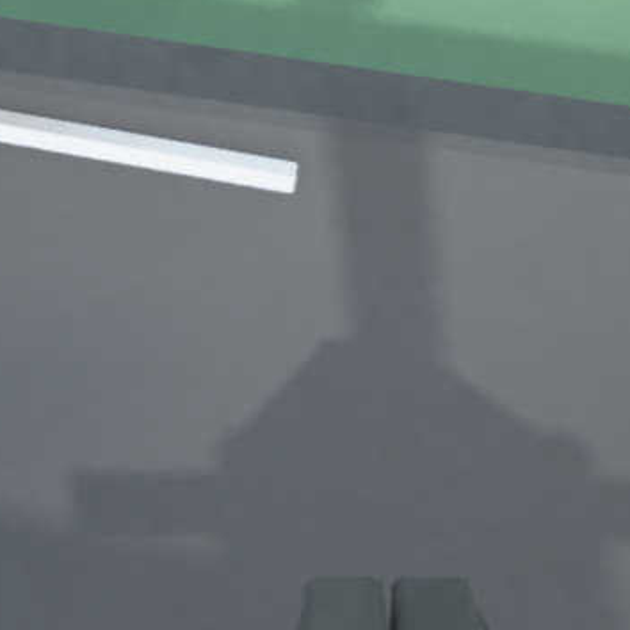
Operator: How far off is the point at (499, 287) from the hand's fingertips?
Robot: 7.4 centimetres
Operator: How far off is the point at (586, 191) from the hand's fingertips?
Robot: 8.0 centimetres
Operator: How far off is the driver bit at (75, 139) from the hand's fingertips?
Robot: 8.3 centimetres
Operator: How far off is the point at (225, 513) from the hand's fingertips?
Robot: 9.3 centimetres
